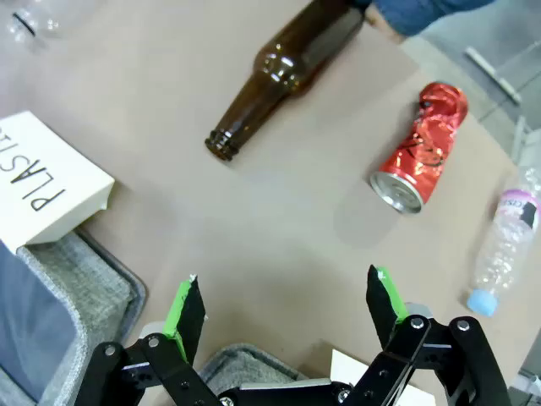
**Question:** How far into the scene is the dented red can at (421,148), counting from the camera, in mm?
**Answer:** approximately 231 mm

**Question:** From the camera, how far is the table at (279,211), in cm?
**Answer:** approximately 25.5 cm

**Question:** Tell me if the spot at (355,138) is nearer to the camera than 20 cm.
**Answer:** no

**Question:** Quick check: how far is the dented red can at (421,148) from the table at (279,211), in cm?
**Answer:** approximately 13.1 cm

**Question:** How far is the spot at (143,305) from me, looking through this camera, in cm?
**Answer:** approximately 23.4 cm

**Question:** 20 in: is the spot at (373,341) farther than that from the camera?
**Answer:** no

